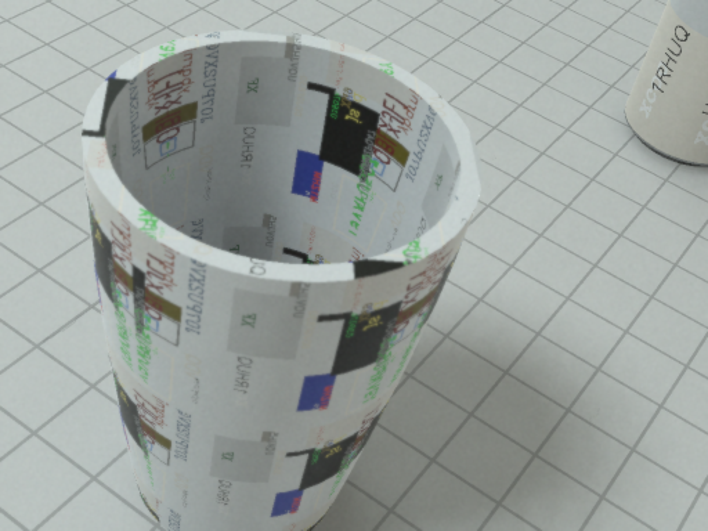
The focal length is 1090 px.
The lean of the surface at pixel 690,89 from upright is 0°.
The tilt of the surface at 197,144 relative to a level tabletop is 85°.
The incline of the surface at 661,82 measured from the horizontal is 90°.
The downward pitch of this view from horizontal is 43°.
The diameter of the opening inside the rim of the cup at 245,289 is 7.6 centimetres.
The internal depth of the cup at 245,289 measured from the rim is 11.5 centimetres.
